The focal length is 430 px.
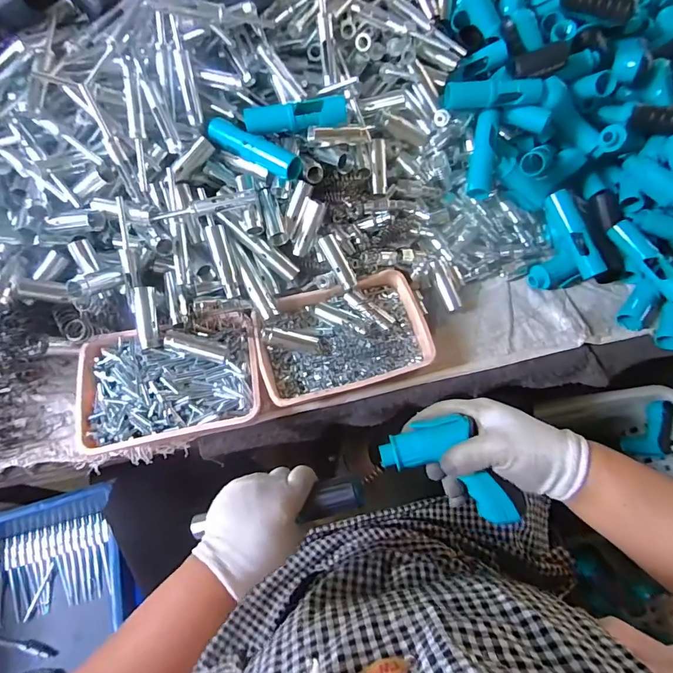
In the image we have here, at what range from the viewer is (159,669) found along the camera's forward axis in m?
0.317

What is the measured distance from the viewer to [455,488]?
0.399 m

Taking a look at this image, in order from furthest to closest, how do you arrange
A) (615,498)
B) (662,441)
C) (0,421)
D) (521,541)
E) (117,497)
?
(662,441)
(117,497)
(521,541)
(0,421)
(615,498)

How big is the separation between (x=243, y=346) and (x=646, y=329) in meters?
0.518

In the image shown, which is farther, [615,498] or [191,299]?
[191,299]

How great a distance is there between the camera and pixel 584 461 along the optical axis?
0.359 metres

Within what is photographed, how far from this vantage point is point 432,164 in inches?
22.68

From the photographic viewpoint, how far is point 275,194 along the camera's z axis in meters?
0.522

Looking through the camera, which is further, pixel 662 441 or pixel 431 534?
pixel 662 441

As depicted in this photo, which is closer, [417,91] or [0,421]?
[0,421]

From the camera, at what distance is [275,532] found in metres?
0.371

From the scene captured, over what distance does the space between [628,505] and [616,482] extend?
0.021m

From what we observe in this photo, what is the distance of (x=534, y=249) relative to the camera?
61.0cm

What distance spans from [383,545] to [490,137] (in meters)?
0.554

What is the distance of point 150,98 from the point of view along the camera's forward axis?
0.485 metres

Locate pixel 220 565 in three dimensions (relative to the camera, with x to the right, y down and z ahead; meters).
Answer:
(-0.099, 0.195, 0.363)

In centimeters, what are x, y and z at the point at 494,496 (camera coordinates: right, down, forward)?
(14.3, 14.5, 38.6)

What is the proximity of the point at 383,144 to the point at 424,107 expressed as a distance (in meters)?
0.096

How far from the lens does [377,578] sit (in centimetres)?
40.5

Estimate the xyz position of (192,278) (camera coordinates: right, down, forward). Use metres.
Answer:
(-0.171, -0.070, 0.509)

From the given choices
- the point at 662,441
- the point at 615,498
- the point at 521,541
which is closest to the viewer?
the point at 615,498

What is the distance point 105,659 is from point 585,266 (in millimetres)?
644

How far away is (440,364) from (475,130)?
0.327m
